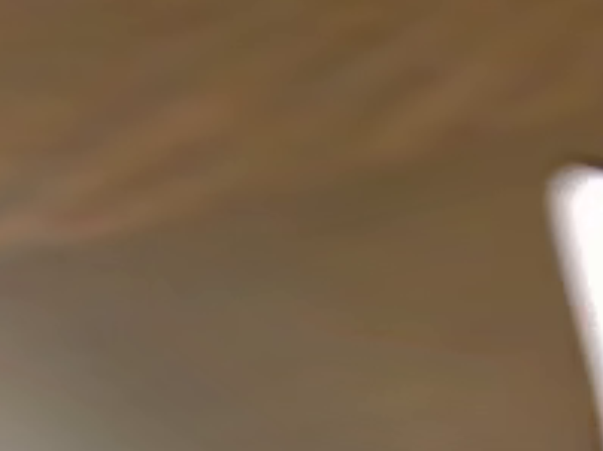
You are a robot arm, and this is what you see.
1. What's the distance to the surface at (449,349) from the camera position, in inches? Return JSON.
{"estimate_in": 14.3}
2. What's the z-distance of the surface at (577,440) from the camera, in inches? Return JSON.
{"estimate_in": 14.6}
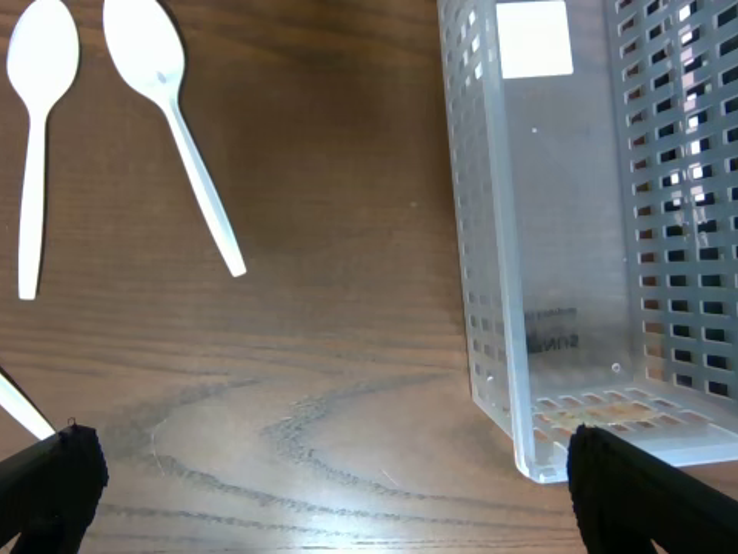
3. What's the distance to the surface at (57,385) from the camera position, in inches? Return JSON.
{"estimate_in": 10.4}
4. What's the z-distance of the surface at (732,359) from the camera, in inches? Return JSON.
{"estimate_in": 9.7}
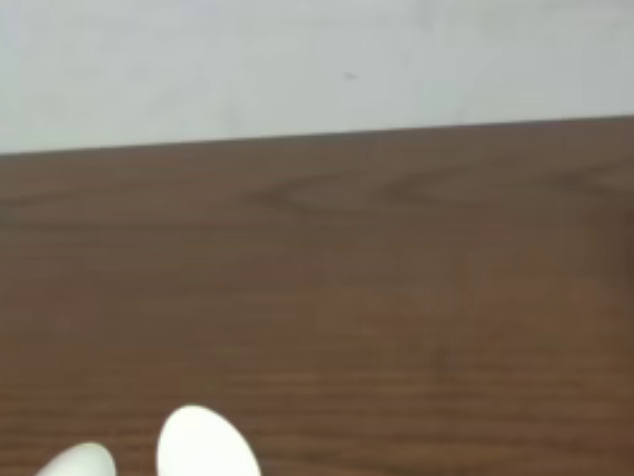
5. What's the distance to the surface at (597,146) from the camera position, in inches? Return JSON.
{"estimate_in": 22.7}
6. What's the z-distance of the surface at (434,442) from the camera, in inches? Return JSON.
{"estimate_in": 13.3}
